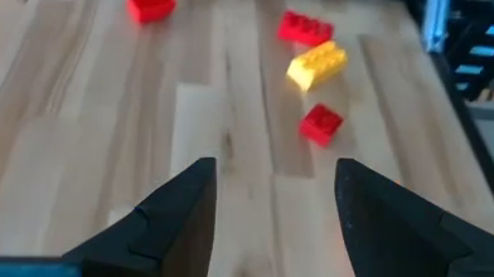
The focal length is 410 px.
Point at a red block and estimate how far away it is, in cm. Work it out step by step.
Position in the image: (320, 124)
Edge pixels: (311, 139), (329, 110)
Span in the image = √((329 - 311)² + (139 - 110)²) = 34 px
True span ≈ 3.4 cm
Distance from the camera = focal length · true span / span in the image = 410 · 3.4 / 34 = 41.0 cm
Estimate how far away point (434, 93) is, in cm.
48.2
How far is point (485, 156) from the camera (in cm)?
43.2
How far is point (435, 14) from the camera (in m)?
0.538
